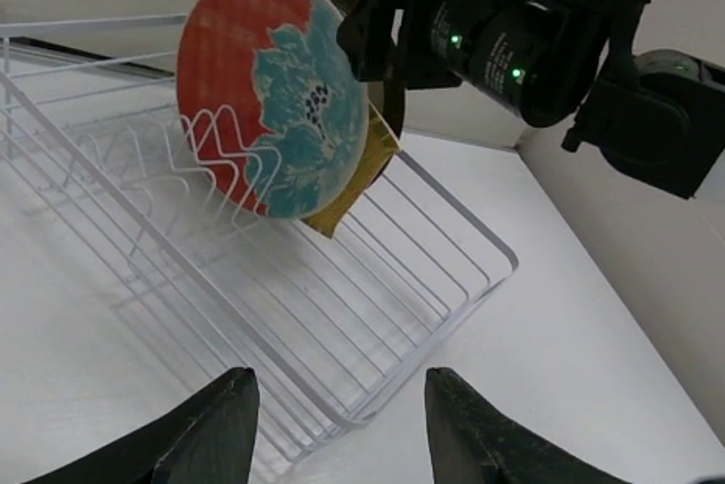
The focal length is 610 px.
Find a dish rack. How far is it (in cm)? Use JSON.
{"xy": [329, 326], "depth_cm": 57.3}
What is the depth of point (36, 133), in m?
0.538
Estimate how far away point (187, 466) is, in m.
0.093
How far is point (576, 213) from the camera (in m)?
1.011
